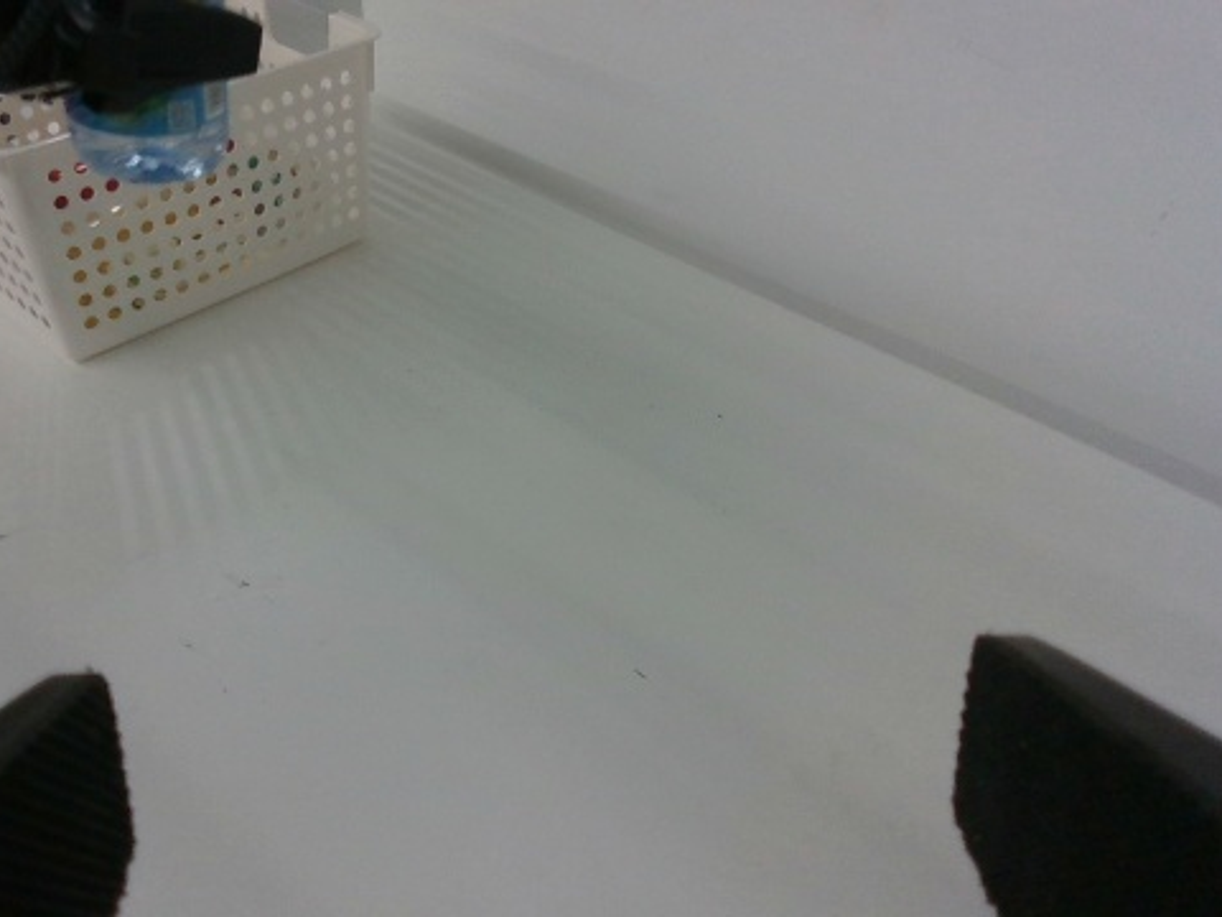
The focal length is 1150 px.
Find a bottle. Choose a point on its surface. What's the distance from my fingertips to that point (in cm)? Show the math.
Where the fingertips would meet: at (555, 774), depth ≈ 11.9 cm
Bottle: at (156, 128), depth ≈ 45.2 cm
Forward = object depth - fingertip depth = 45.2 - 11.9 = 33.3 cm
Right of the fingertips ≈ -13.6 cm
Down from the fingertips ≈ -16.3 cm
Distance = √(forward² + right² + down²) = √(33.3² + (-13.6)² + (-16.3)²) = 39.5 cm
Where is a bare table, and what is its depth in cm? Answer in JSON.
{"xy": [576, 485], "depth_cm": 60.7}
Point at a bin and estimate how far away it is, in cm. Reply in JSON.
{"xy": [171, 217], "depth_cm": 69.0}
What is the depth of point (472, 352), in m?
0.703
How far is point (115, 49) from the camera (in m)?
0.405
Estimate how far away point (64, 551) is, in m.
0.576
